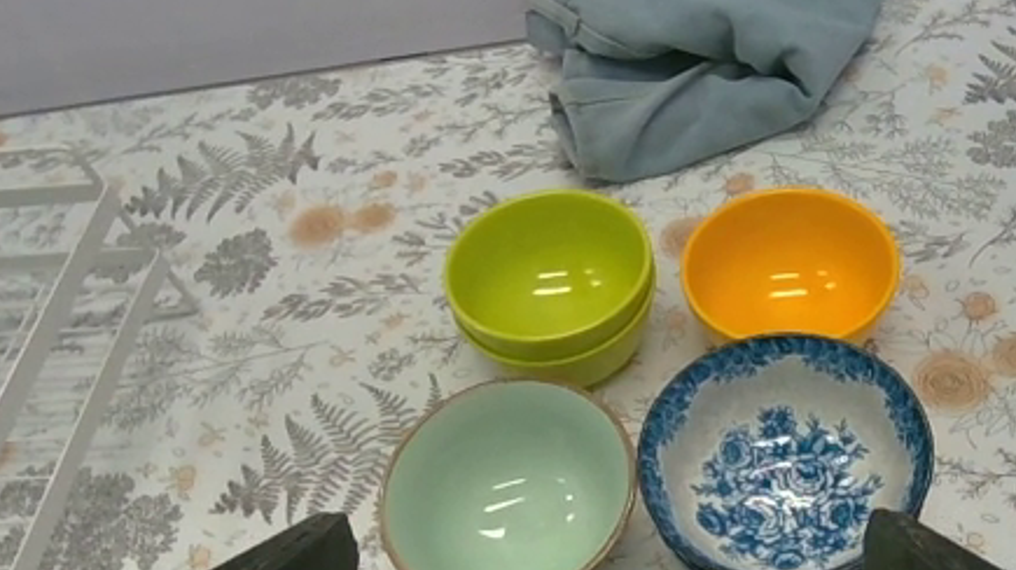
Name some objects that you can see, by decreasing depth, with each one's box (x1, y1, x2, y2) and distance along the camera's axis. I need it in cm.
1. lime green bowl: [446, 189, 654, 362]; 52.2 cm
2. orange bowl: [682, 187, 902, 341]; 50.3 cm
3. lime green bowl: [465, 285, 656, 388]; 48.1 cm

